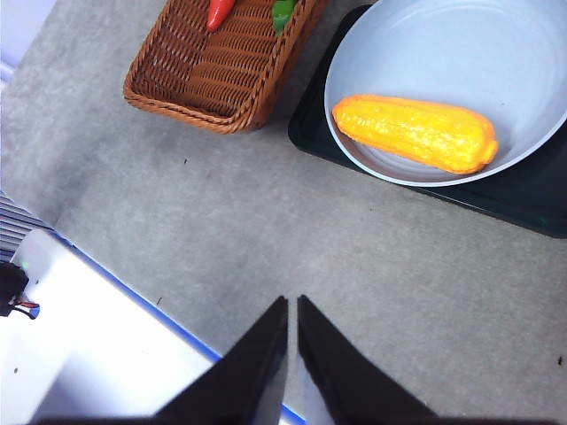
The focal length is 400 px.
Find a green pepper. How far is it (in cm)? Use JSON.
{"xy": [278, 13], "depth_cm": 40.8}
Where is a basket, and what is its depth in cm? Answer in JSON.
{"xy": [217, 81], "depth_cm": 46.2}
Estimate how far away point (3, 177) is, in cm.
62.0
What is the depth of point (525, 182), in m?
0.294
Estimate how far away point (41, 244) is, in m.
0.517
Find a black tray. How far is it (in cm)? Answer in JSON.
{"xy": [524, 195], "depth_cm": 29.2}
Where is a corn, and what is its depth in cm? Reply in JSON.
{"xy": [447, 137], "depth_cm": 28.7}
